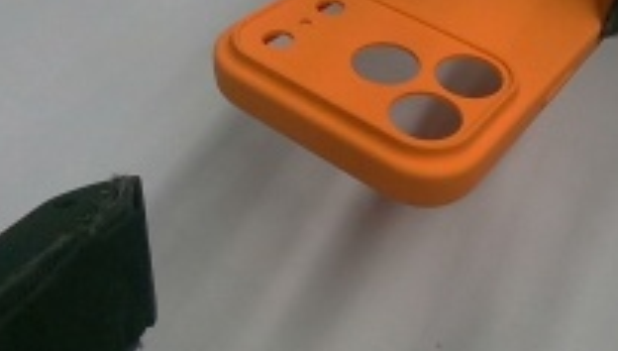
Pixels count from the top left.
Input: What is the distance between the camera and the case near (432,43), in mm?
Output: 160
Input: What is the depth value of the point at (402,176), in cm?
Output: 13.6
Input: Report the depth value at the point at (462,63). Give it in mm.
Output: 157
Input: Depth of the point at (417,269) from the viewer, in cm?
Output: 21.4
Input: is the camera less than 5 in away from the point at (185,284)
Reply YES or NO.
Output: NO
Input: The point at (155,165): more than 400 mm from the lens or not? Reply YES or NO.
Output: NO
